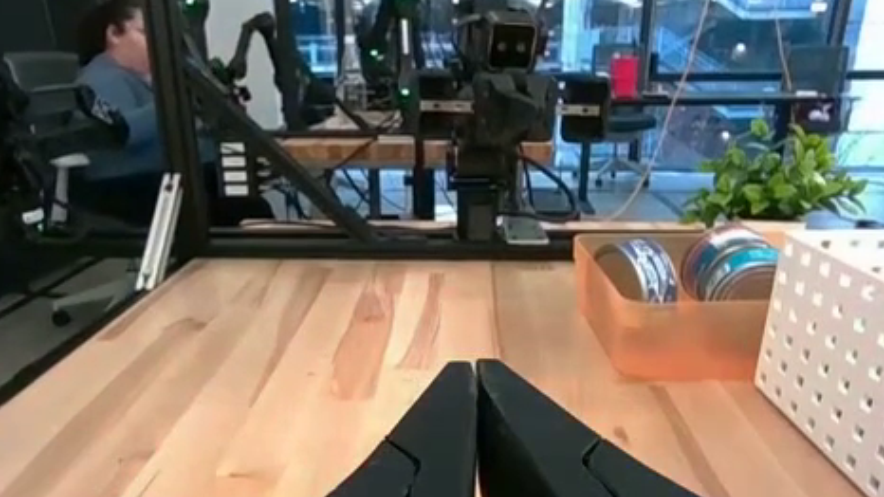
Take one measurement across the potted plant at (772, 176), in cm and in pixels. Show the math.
Real span ≈ 10.1 cm
Edges: (769, 127), (776, 219)
Span in pixels = √((776 − 769)² + (219 − 127)²) = 92 px
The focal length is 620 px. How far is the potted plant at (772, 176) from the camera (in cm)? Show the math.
Distance from the camera = focal length × real span / span in pixels = 620 × 10.1 / 92 = 68.1 cm
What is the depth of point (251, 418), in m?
0.436
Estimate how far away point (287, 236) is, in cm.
81.3
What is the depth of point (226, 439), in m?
0.411
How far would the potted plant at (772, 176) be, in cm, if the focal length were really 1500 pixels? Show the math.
Distance from the camera = focal length × real span / span in pixels = 1500 × 10.1 / 92 = 164.7 cm
